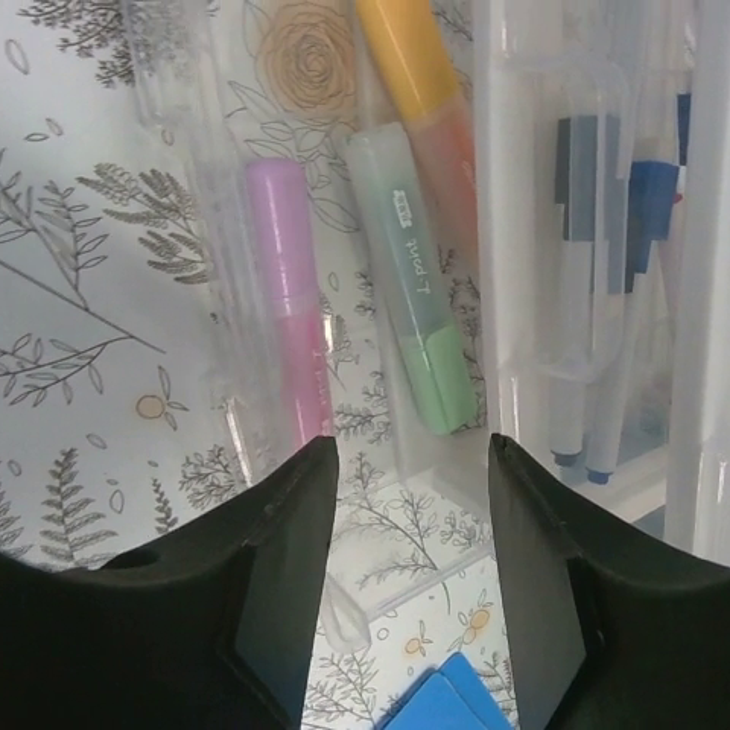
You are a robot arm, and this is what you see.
1. The pink highlighter at 276,181, relative to the gripper: left side or right side?
From the hand's current position, the pink highlighter at 276,181 is to the left.
2. how far do I still have to push forward to be even with the pink highlighter at 276,181
Moving straight along its axis, the tool tip reaches the level of the pink highlighter at 276,181 after 2.9 inches.
3. How far forward until the jaws are level with the frosted green highlighter at 405,266?
Looking down the gripper's axis, the fingertips are behind the frosted green highlighter at 405,266 by 3.4 inches.
